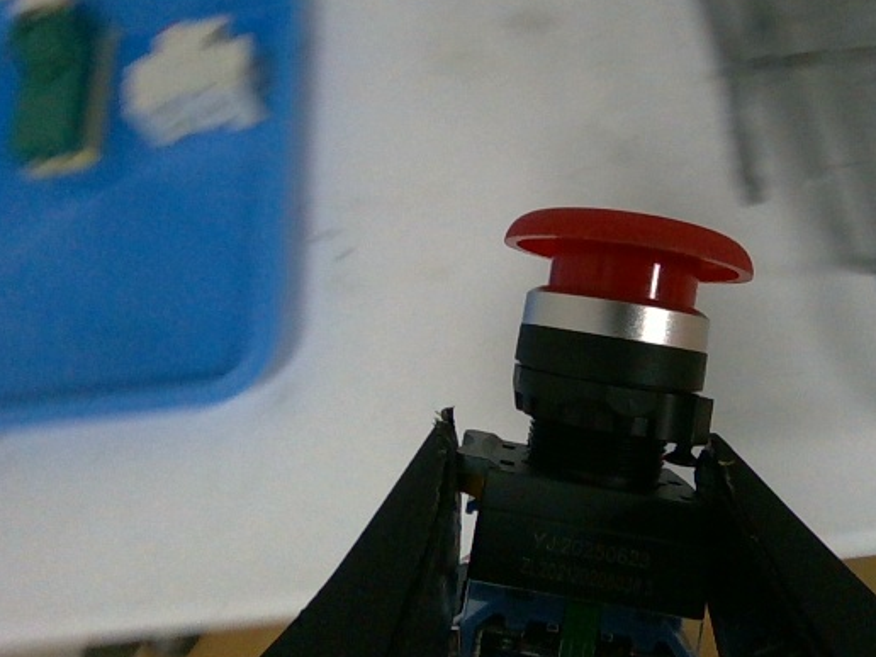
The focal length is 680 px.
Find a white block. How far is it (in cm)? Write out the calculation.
Location: (196, 84)
Edges: (124, 90), (255, 72)
Span in pixels = √((255 − 124)² + (90 − 72)²) = 132 px
Physical span ≈ 7.9 cm
Depth = focal length × physical span / span in pixels = 680 × 7.9 / 132 = 40.7 cm
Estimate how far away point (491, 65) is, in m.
0.45
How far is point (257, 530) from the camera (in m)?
0.34
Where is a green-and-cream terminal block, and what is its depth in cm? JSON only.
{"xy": [50, 90], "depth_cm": 44.0}
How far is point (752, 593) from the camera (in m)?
0.07
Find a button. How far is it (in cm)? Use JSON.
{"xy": [622, 287], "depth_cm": 8.7}
